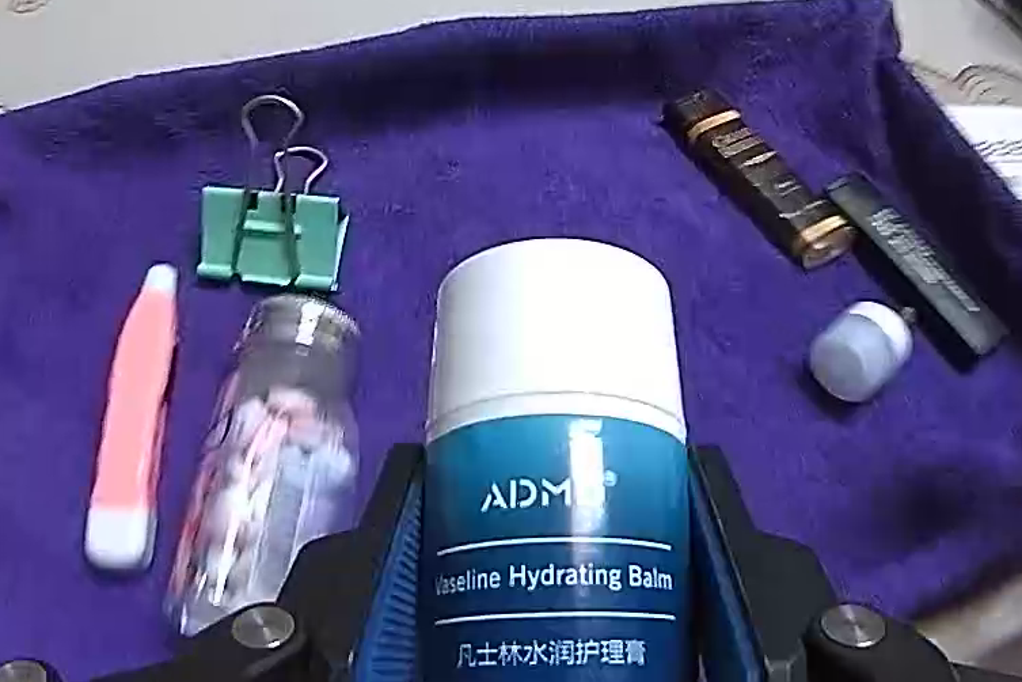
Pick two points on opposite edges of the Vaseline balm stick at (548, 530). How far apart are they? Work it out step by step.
True size: about 3.3 cm
Endpoints: (421, 535), (690, 526)
Apparent size = sqrt((690 - 421)^2 + (535 - 526)^2) = 269 px
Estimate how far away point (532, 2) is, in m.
0.345
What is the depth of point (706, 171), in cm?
28.3
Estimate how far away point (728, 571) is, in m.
0.090
